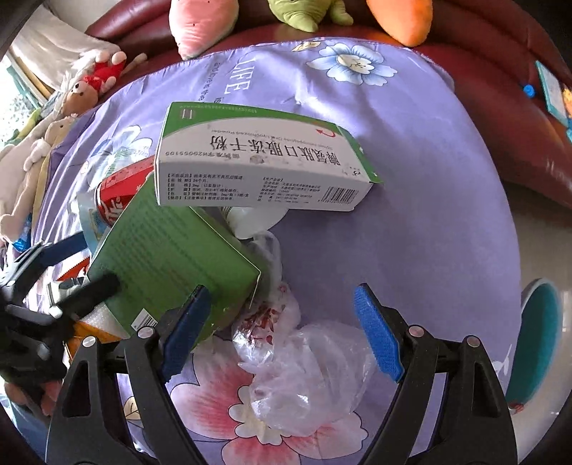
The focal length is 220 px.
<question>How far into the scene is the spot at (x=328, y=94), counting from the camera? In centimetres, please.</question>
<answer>22.5 centimeters</answer>
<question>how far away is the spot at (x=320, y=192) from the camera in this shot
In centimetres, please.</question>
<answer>14.3 centimeters</answer>
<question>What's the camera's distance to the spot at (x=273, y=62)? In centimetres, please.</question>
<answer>27.2 centimeters</answer>
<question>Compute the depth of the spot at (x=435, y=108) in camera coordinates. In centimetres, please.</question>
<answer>20.1 centimeters</answer>
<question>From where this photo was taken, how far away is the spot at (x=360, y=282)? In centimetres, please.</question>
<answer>15.6 centimeters</answer>
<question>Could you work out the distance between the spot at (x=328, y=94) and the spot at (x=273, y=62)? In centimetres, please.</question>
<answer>13.2 centimeters</answer>
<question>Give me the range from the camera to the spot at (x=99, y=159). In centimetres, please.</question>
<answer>28.2 centimeters</answer>
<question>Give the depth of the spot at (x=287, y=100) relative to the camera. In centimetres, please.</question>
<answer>23.6 centimeters</answer>
